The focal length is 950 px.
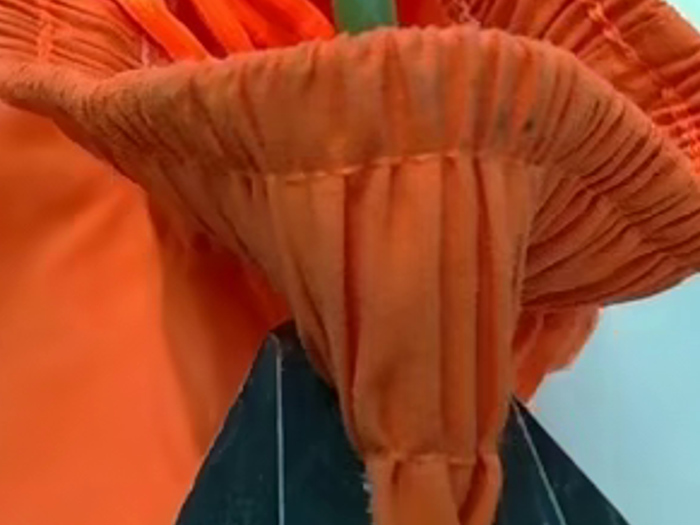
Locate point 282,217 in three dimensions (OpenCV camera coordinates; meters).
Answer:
(-0.005, -0.003, 0.068)

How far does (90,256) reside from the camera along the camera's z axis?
22.9cm

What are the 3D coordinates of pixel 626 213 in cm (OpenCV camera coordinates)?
(2.3, -0.4, 8.2)

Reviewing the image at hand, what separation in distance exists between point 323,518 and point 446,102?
28 millimetres

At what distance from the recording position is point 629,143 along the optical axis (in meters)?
0.07

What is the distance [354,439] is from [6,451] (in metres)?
0.16

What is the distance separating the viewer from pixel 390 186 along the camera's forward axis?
2.52 inches

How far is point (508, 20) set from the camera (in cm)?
11.5

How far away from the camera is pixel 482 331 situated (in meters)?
0.07

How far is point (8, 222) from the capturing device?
0.746 feet

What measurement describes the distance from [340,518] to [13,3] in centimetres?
8.3

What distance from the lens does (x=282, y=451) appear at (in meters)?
0.07

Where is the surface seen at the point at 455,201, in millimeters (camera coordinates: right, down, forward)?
(7, -4, 64)

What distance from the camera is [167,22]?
0.12 metres

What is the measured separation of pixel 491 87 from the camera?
0.06m
